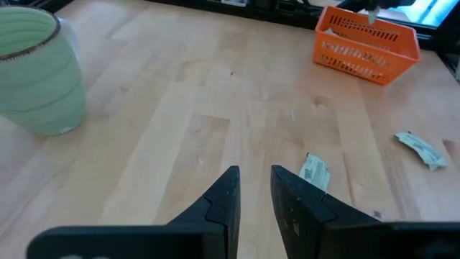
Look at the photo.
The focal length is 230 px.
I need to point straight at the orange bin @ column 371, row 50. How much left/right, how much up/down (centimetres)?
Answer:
I'd say 19.1 centimetres to the right and 5.2 centimetres up.
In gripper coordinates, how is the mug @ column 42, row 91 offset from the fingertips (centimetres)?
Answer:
Approximately 17.4 centimetres to the left, 2.1 centimetres up and 10.1 centimetres forward.
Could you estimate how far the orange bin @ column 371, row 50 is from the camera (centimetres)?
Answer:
I'd say 33.4 centimetres.
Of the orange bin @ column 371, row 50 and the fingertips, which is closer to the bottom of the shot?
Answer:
The fingertips are closer to the bottom edge than the orange bin @ column 371, row 50.
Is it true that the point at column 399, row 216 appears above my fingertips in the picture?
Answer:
No.
